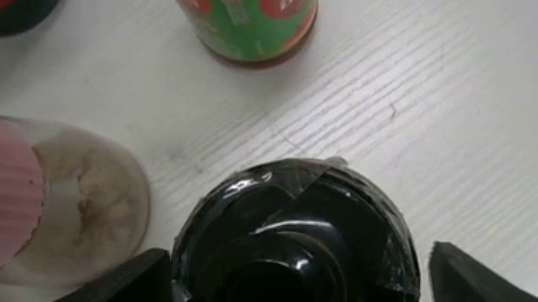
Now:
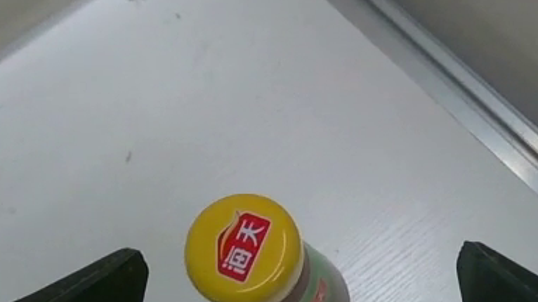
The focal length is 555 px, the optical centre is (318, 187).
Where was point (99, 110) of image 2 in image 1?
out of view
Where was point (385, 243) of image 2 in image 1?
out of view
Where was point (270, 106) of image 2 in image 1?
out of view
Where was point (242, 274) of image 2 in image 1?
out of view
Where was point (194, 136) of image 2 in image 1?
out of view
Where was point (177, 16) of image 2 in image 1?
out of view
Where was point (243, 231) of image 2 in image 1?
out of view
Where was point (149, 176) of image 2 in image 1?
out of view
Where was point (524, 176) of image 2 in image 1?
out of view
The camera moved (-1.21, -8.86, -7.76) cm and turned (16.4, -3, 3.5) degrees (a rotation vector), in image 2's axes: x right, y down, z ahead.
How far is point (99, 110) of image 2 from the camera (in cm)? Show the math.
Same point in image 1: out of view, so can't triangulate
Estimated depth ≈ 39.9 cm
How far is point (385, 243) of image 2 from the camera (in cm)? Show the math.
Same point in image 1: out of view, so can't triangulate
Estimated depth ≈ 34.5 cm
